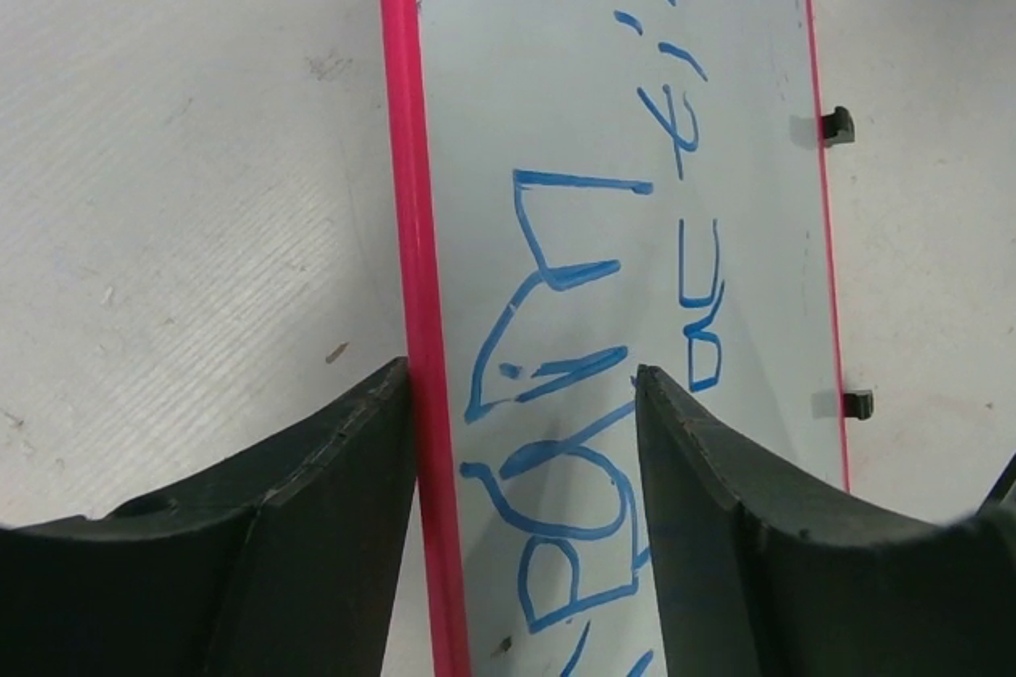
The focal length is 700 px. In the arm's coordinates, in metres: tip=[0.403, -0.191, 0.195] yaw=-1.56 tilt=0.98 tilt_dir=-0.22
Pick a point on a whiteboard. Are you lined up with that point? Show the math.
Whiteboard: at (613, 149)
Spot straight below the gripper: (518, 376)
Error right in the picture ≈ 0.035 m
Error up in the picture ≈ 0.062 m
Picture right, in the arm's axes = (cos(yaw), sin(yaw)) = (cos(-1.56), sin(-1.56)) = (0.011, -1.000)
Picture up, in the arm's axes = (-sin(yaw), cos(yaw)) = (1.000, 0.011)
Move = error right · picture right + error up · picture up = 0.035 · (0.011, -1.000) + 0.062 · (1.000, 0.011) = (0.062, -0.034) m
New position = tip + move = (0.403, -0.191) + (0.062, -0.034) = (0.465, -0.225) m
Distance to move = √(0.062² + (-0.034)²) = 0.071 m
Lined up (within 0.02 m)? 0.071 ≥ 0.02, so no
